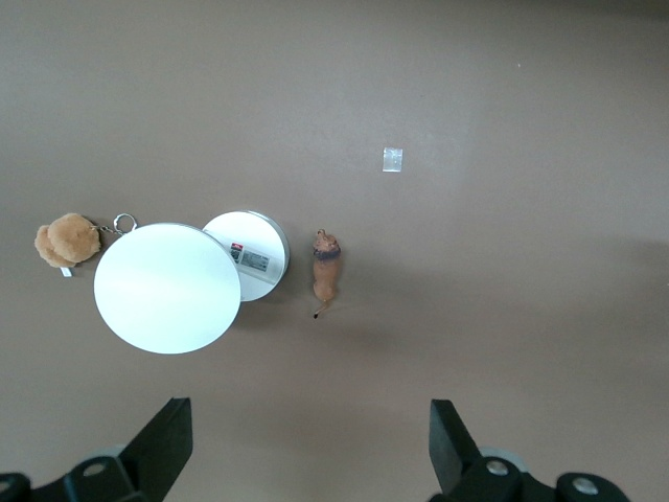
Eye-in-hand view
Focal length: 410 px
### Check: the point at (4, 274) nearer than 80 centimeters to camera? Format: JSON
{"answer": true}

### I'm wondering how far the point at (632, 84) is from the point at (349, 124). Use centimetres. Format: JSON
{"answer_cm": 35.9}

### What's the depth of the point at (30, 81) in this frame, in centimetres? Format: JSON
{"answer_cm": 52.3}

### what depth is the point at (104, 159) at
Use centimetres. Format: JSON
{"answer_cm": 53.7}

